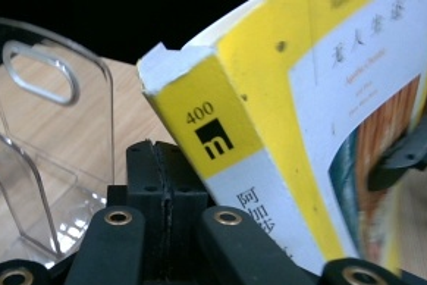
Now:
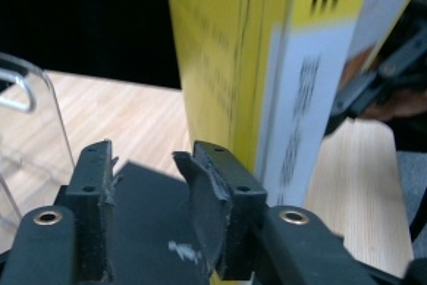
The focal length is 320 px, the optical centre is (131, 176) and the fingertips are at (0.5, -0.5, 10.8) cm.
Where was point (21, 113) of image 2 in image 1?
[52, 104]
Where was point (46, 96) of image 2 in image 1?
[96, 89]
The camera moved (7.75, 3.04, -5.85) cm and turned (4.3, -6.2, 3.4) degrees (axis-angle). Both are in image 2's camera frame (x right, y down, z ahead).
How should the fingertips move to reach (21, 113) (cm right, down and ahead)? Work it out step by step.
Same point in image 1: (52, 104)
Lens distortion: small
Without the rotation = (52, 104) rotated by (-4.3, 6.2, -3.4) degrees = (85, 134)
Parallax in x = 85 - 21 = 64 px
Pixels from centre = 85 - 131 = -46 px
Depth = (focal length * move right - pixels from centre * move ahead) / parallax = (320 * 7.75 - (-46) * (-5.85)) / 64 = (2480 - 269.1) / 64 = 2210.9 / 64 = 34.5 cm
Right of the camera = (x - centre x) * depth / focal length = (21 - 131) * 34.5 / 320 = -11.9 cm
Down from the camera = (y - centre y) * depth / focal length = (113 - 176) * 34.5 / 320 = -6.8 cm
Offset = (right, down, depth) - fingertips = (-11.9, -6.8, 34.5) - (0.5, -0.5, 10.8) = (-12.4, -6.3, 23.7) cm
Between the fingers? no
